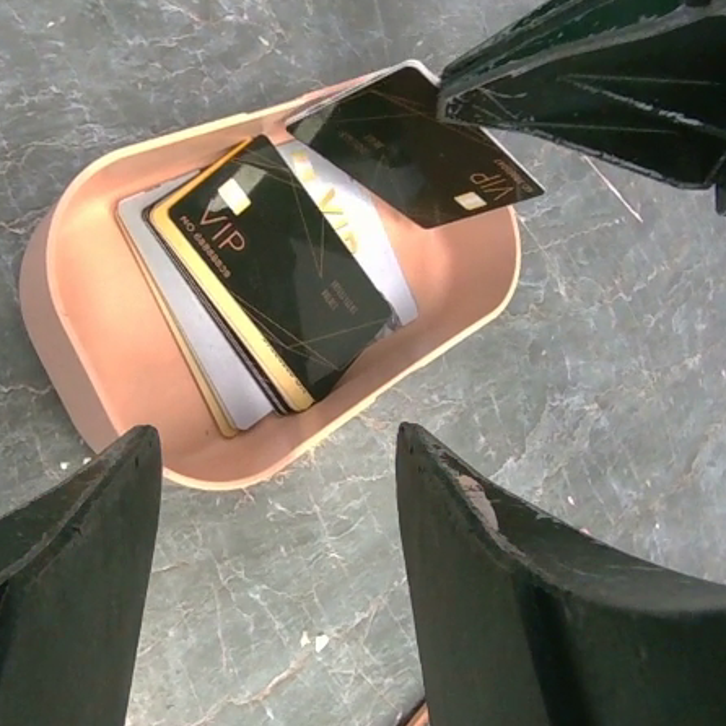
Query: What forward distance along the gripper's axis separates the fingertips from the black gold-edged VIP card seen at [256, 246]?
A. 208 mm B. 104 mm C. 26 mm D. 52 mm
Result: B. 104 mm
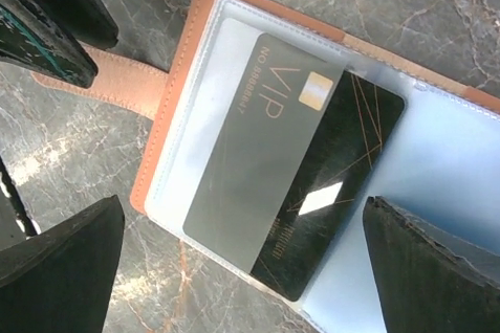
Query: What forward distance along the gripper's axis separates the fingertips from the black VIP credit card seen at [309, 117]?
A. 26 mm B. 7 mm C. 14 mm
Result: A. 26 mm
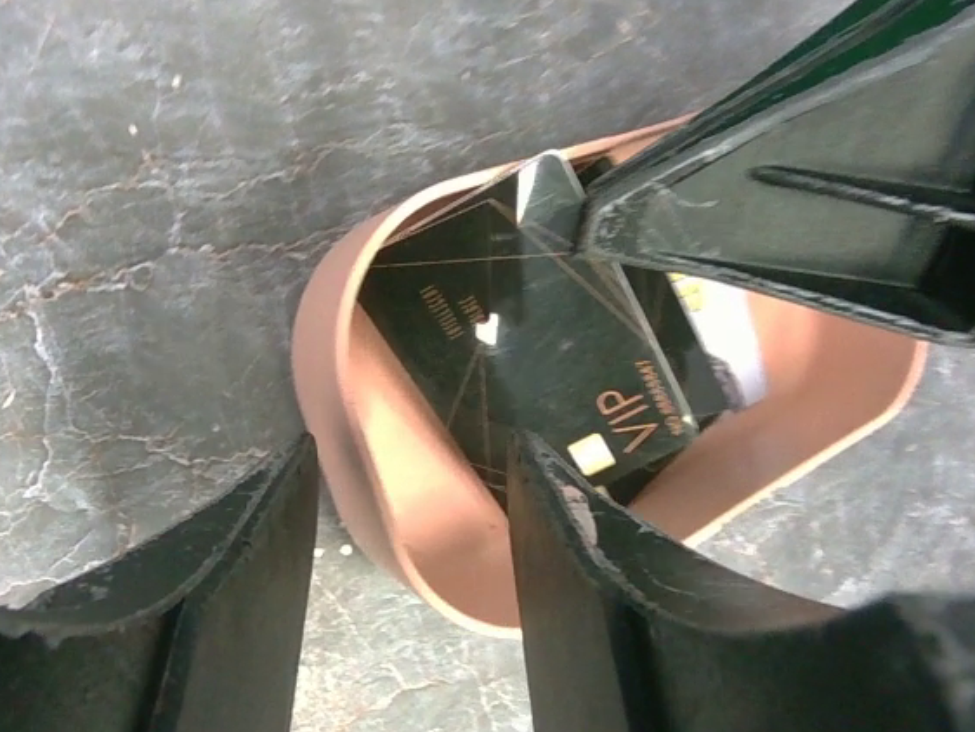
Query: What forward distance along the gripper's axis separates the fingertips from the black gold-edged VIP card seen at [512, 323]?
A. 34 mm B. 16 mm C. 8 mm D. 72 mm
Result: A. 34 mm
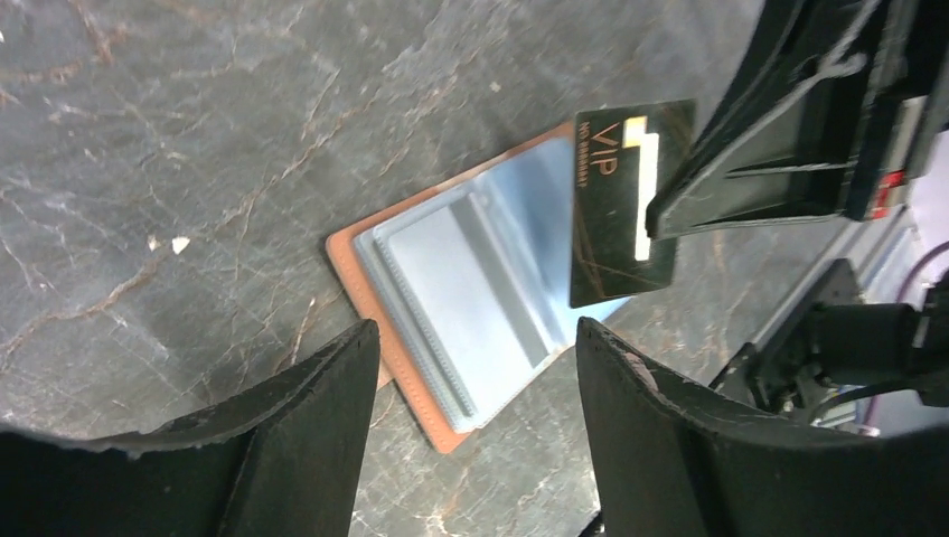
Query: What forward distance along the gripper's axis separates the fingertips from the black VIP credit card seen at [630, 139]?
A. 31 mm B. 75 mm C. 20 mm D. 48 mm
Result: B. 75 mm
